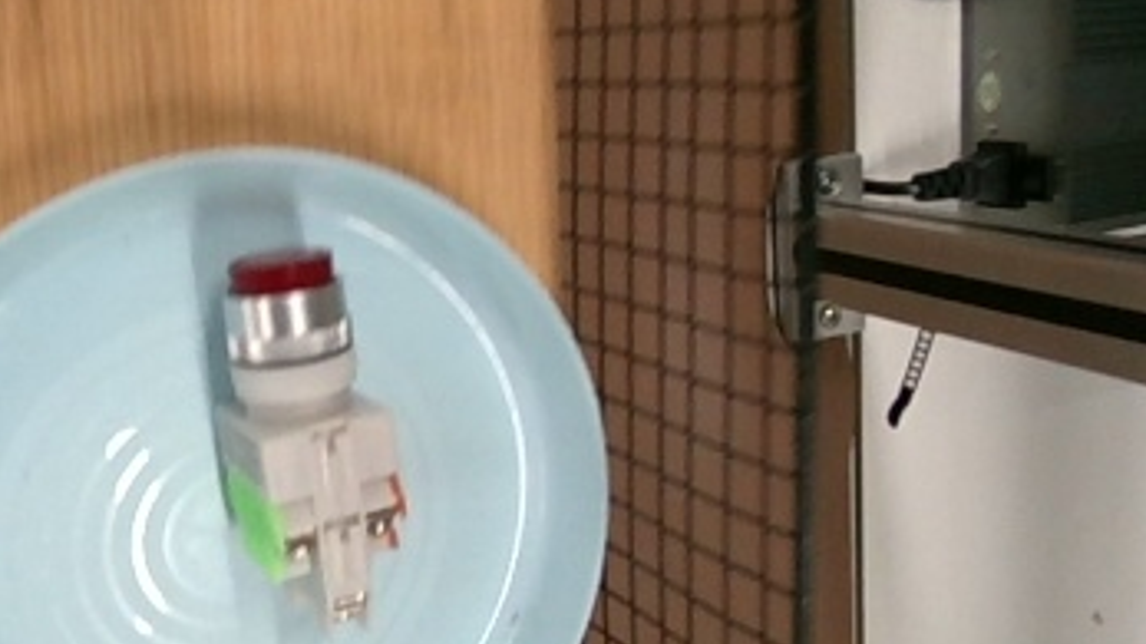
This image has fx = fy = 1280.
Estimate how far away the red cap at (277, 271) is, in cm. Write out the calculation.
Physical size ≈ 2.3 cm
Opposite edges: (228, 277), (333, 265)
Size in the image = sqrt((333 - 228)^2 + (277 - 265)^2) = 106 px
Depth = focal length * physical size / size in the image = 1280 * 2.3 / 106 = 27.8 cm
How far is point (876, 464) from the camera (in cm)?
60.5
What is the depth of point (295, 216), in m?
0.29
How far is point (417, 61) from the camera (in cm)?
30.8
